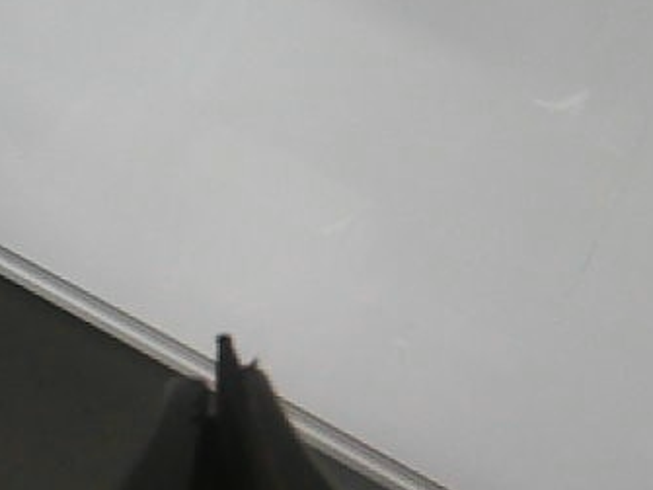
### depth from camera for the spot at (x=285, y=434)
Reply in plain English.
About 9.9 cm from the camera.

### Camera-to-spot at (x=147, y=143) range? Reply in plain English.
Depth: 44.1 cm.

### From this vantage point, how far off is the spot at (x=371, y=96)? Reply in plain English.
39.7 cm or so.

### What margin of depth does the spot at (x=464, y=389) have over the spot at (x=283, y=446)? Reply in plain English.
35.3 cm farther.

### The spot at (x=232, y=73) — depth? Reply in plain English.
About 41.1 cm from the camera.

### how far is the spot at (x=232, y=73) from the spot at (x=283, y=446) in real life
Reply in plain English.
It comes to 33.2 cm.

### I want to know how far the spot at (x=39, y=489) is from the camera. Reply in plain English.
It's roughly 105.7 cm from the lens.

